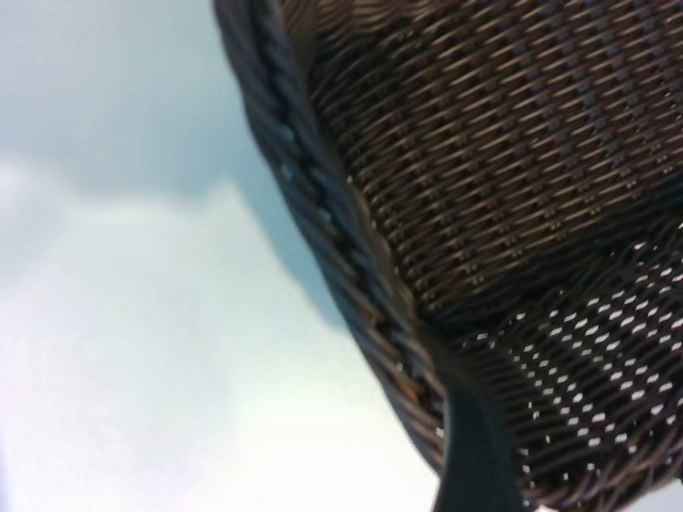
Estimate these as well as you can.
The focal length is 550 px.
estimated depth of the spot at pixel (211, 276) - 253 millimeters
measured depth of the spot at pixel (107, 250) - 243 millimeters
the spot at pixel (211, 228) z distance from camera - 252 millimeters
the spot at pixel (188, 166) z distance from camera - 248 millimeters
